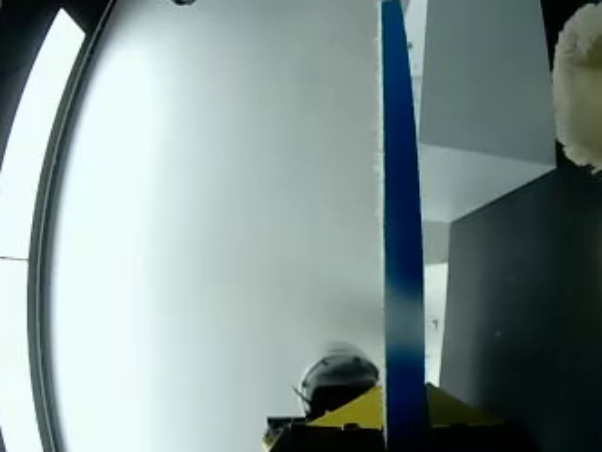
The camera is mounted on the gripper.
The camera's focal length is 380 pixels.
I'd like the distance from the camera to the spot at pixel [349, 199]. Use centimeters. I'd estimate 154.7 cm.
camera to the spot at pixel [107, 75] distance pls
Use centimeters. I'd say 179.5 cm.
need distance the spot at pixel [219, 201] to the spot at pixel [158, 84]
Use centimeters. My estimate is 72.6 cm.
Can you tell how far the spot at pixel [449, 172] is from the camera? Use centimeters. That's 38.2 cm.
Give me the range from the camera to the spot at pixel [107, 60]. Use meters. I'd say 1.815 m.
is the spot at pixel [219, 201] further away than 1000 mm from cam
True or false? true
